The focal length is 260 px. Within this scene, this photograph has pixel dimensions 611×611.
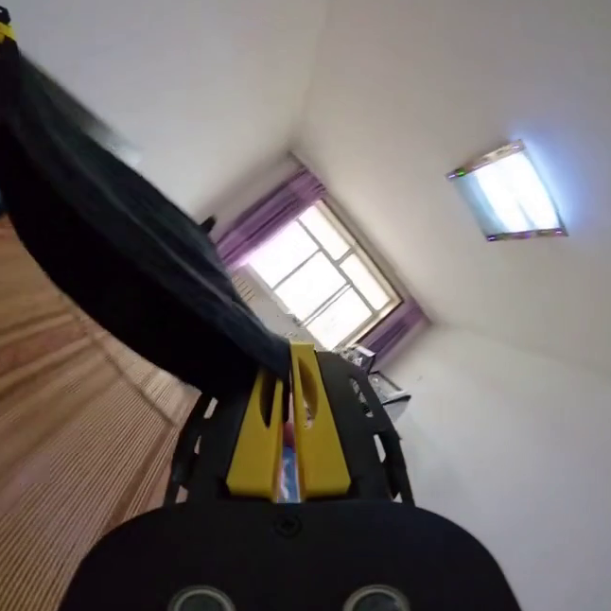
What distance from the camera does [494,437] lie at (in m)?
2.769

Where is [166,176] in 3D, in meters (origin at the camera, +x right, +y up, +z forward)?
(-1.642, 1.566, 2.701)

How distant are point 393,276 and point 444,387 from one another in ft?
8.909

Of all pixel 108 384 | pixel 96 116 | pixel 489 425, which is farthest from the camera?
pixel 489 425

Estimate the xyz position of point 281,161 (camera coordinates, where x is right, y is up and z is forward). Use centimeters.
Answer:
(-46.7, 298.8, 502.6)

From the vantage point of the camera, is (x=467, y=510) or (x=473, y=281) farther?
(x=473, y=281)

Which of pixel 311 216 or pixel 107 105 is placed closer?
pixel 107 105

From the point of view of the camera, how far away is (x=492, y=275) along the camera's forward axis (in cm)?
312.0

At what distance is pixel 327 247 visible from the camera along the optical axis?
18.913ft

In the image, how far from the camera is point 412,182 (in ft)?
10.364

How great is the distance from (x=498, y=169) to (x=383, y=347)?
4668mm

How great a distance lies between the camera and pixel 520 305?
9.619 feet

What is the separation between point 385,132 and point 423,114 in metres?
0.704

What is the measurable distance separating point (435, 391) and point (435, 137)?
392.8 cm

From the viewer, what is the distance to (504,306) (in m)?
3.291

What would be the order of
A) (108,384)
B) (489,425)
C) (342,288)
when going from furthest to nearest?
(342,288), (489,425), (108,384)

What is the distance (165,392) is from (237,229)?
14.102 ft

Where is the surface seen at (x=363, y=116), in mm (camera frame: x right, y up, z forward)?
(765, 2384, 2845)

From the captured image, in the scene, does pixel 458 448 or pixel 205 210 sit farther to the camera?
pixel 205 210

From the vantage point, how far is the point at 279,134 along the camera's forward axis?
3.978 m

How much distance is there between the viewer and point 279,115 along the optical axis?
3388 millimetres

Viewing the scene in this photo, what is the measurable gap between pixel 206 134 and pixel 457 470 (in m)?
5.263

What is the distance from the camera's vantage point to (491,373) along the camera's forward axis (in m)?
3.616
